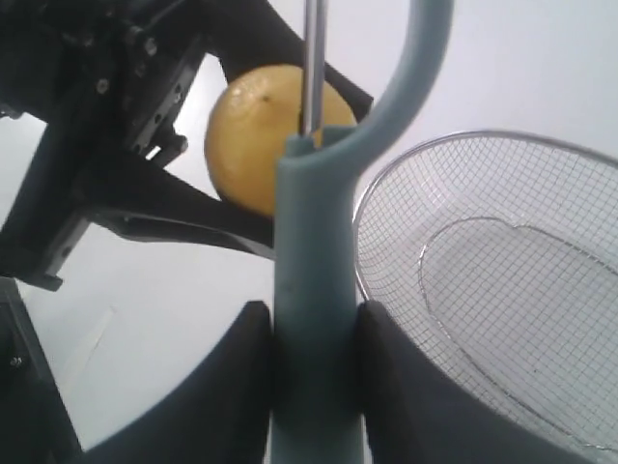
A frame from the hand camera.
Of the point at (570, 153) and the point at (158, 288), the point at (570, 153) is higher.
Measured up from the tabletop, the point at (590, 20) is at 0 millimeters.
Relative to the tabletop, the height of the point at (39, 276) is 246 millimeters.
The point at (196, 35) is 270 millimeters above the tabletop.
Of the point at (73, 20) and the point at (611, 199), the point at (73, 20) is higher.
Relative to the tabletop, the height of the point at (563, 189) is 31 millimeters.
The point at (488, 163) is 40 millimeters above the tabletop.
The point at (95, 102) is 277 millimeters above the tabletop.
